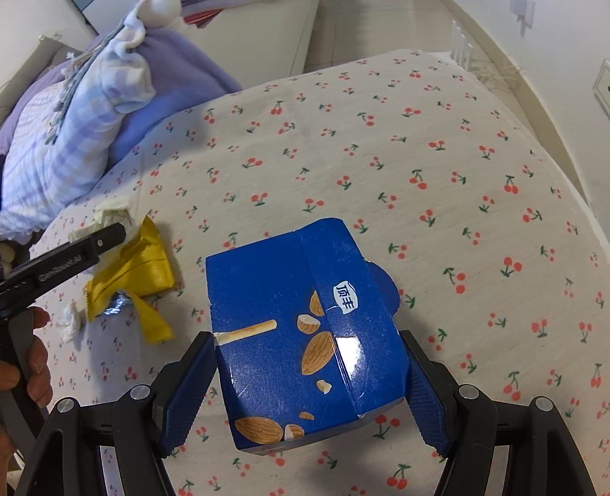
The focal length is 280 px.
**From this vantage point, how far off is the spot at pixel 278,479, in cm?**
14.1 centimetres

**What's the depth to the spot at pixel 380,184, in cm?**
20.3 centimetres

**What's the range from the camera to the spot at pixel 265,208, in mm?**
220 millimetres

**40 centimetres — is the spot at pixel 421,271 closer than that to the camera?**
Yes

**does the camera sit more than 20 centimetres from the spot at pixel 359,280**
No

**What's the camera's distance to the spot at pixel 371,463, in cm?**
13.3 centimetres

